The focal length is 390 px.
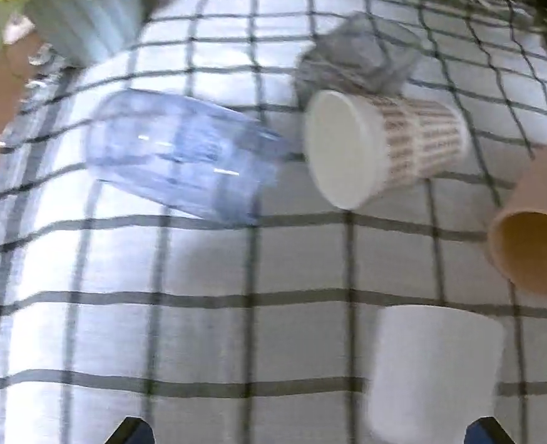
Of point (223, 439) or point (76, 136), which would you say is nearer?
point (223, 439)

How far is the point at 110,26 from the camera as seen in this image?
0.333 m

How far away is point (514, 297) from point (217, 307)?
0.657 ft

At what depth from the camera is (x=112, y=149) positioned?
222mm

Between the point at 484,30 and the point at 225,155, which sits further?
the point at 484,30

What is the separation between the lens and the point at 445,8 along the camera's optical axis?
0.394 m

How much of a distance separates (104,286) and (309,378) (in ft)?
0.482

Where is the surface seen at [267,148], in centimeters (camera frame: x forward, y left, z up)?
(21.4, 0.4, 4.2)

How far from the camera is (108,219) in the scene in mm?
262

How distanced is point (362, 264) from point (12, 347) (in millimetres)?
253

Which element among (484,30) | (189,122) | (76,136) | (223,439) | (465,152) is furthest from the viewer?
(484,30)

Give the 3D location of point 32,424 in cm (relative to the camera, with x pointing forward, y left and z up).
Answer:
(19.4, 16.7, -12.2)

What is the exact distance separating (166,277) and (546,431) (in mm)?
274

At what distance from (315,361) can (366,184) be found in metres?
0.106

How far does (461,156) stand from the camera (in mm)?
242

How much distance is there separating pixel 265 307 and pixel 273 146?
9.5 cm

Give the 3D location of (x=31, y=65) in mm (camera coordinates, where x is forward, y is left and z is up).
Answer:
(389, 302, 217)

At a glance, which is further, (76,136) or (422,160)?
(76,136)

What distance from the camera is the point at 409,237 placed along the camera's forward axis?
0.247 metres

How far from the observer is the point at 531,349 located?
8.10 inches

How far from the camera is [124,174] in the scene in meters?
0.228

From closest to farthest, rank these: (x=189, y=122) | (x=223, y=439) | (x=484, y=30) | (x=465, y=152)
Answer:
1. (x=223, y=439)
2. (x=189, y=122)
3. (x=465, y=152)
4. (x=484, y=30)

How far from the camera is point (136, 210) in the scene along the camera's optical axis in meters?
0.264
